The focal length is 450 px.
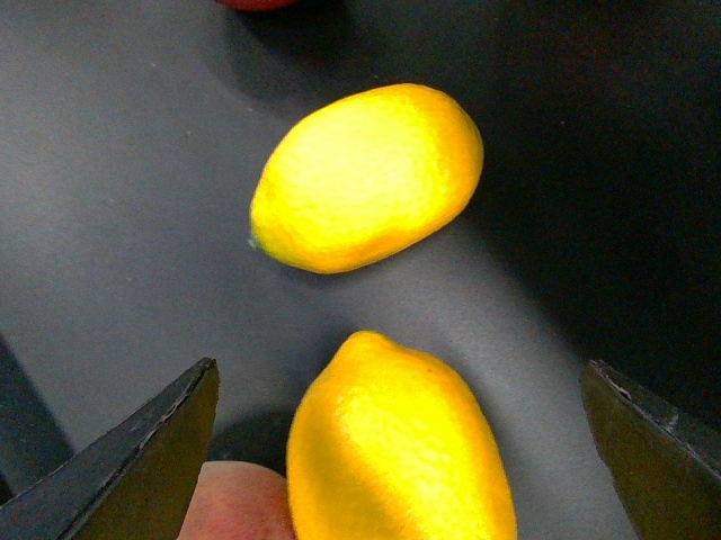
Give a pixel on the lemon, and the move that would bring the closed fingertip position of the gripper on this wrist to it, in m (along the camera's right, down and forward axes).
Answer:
(401,444), offset (0.003, 0.021, 0.015)

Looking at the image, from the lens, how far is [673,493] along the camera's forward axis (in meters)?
0.075

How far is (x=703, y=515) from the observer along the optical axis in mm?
69

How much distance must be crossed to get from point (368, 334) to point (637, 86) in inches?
6.32

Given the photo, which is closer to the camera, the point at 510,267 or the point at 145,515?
the point at 145,515

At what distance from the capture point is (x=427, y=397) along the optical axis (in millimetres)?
124

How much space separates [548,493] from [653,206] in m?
0.123

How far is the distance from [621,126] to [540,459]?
0.142m

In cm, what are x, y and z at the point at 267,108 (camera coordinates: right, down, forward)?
(-4.1, -7.4, 19.7)

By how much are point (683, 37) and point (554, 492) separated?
0.654ft

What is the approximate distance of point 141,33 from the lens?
0.673 feet

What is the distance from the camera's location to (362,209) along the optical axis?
13.7 cm

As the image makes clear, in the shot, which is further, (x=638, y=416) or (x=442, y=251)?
(x=442, y=251)

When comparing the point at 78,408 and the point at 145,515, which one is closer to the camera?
the point at 145,515

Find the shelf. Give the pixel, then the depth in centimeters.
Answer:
(113, 169), 19.5 centimeters

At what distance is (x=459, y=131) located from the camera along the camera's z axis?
5.69 inches

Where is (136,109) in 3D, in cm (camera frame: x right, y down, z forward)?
(-10.0, -7.4, 19.9)

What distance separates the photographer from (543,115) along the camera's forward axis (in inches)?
7.56

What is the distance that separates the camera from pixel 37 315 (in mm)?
186

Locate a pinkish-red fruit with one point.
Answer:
(230, 501)
